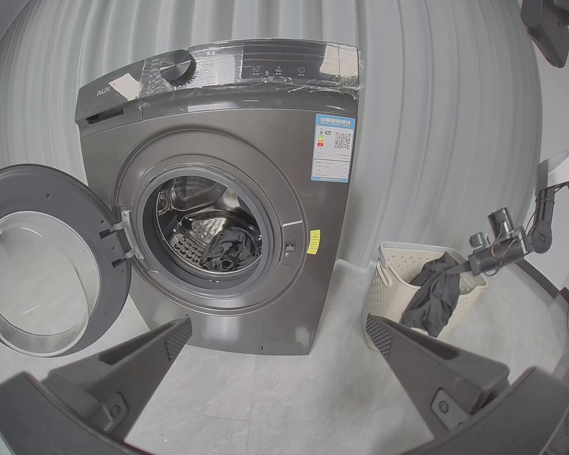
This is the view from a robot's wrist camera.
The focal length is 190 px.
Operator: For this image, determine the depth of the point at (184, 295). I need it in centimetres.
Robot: 45cm.
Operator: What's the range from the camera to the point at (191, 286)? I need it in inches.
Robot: 17in.
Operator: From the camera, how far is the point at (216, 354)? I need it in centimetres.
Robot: 57cm.
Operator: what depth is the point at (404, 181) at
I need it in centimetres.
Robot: 86cm.
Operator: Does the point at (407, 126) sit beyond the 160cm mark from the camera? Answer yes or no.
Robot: No.
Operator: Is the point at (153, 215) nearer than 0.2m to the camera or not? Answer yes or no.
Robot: No.
